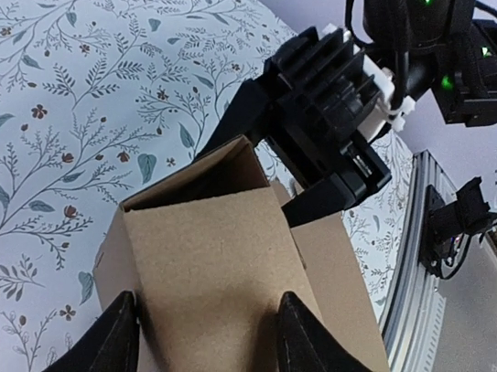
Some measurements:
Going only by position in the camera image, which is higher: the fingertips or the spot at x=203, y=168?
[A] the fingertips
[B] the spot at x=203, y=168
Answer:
B
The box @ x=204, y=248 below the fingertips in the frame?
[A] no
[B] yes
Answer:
A
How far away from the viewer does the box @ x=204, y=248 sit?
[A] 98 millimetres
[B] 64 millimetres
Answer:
A
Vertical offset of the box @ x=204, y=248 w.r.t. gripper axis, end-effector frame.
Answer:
up: 16 millimetres
